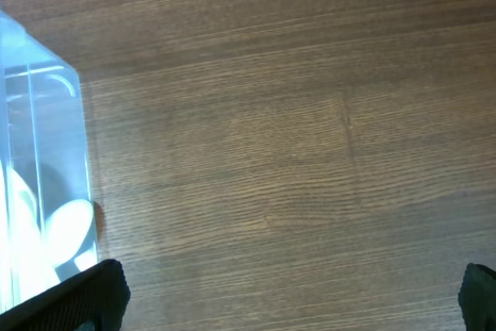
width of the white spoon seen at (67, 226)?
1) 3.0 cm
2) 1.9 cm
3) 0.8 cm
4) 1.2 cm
1)

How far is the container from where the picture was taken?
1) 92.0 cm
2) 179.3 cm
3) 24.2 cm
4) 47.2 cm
3)

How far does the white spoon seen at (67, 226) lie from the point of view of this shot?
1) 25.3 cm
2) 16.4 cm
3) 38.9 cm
1)

